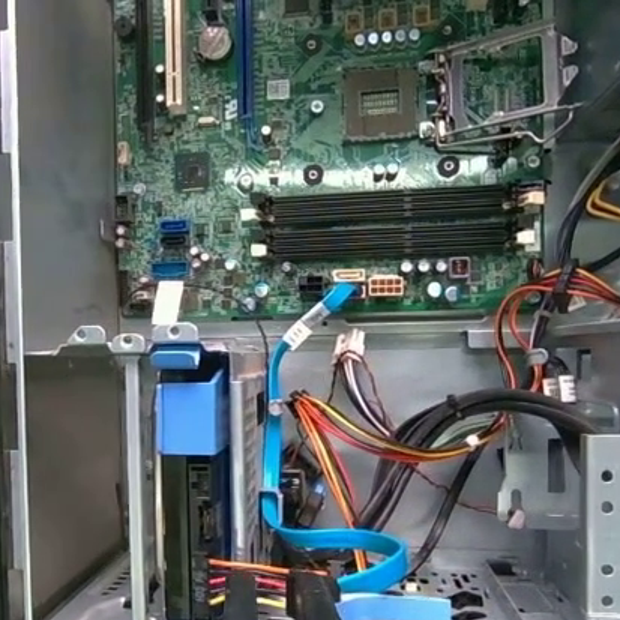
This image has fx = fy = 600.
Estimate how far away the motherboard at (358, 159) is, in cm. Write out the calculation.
Physical size ≈ 24.3 cm
Endpoints: (117, 159), (545, 159)
Size in the image = 545 − 117 = 428 px
Distance from the camera = focal length × physical size / size in the image = 600 × 24.3 / 428 = 34.1 cm
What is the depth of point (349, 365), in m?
0.336
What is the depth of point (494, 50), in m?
0.318
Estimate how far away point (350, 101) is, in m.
0.338
